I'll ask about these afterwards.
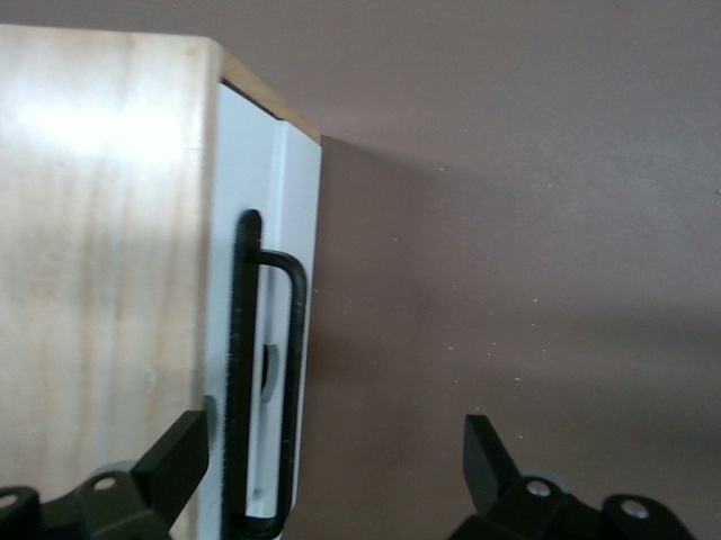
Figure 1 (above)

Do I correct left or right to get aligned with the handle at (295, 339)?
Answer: Left.
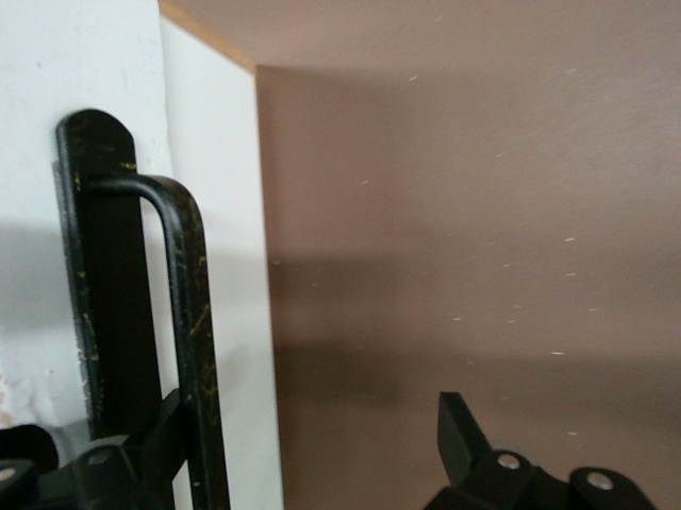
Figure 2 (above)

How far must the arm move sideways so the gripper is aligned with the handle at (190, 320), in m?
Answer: Left 0.035 meters.
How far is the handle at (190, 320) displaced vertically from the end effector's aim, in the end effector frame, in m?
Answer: Up 0.047 meters.
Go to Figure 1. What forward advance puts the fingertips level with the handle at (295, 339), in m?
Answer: 0.064 meters.
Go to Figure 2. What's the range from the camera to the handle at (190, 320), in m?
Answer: 0.123 meters.
